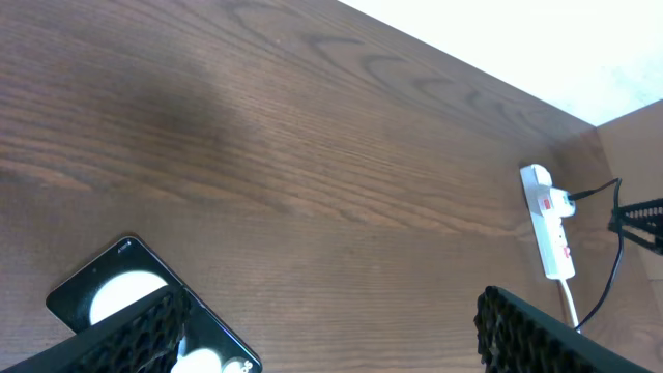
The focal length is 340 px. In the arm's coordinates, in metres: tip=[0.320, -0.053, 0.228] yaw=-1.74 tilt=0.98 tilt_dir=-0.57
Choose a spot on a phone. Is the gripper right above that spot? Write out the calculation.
Phone: at (127, 270)
Where the gripper would land: (187, 322)
Offset right in the image ≈ -0.053 m
Offset up in the image ≈ 0.036 m
Image right, in the arm's axes = (cos(yaw), sin(yaw)) = (cos(-1.74), sin(-1.74)) = (-0.168, -0.986)
Image up, in the arm's axes = (-sin(yaw), cos(yaw)) = (0.986, -0.168)
Move = offset right × image right + offset up × image up = -0.053 × (-0.168, -0.986) + 0.036 × (0.986, -0.168) = (0.044, 0.046) m
Goal = tip + move = (0.320, -0.053) + (0.044, 0.046) = (0.364, -0.007) m
Length of the move = √(0.044² + 0.046²) = 0.064 m
Lined up (within 0.02 m)? 0.064 ≥ 0.02, so no
